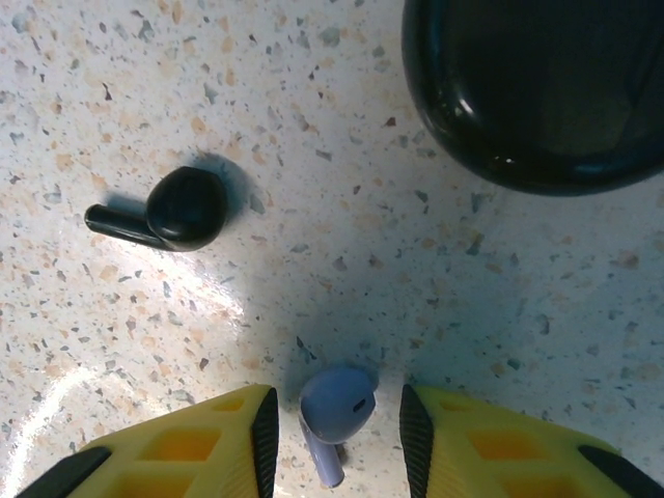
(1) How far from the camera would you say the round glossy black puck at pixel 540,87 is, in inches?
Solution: 2.1 inches.
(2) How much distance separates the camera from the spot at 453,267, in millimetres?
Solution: 82 millimetres.
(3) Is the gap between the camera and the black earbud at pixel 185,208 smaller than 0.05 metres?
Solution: No.
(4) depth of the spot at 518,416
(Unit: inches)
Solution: 2.8 inches.
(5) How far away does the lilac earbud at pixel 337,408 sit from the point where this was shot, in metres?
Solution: 0.084 metres.
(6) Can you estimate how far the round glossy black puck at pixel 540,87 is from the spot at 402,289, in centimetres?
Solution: 4.5 centimetres.
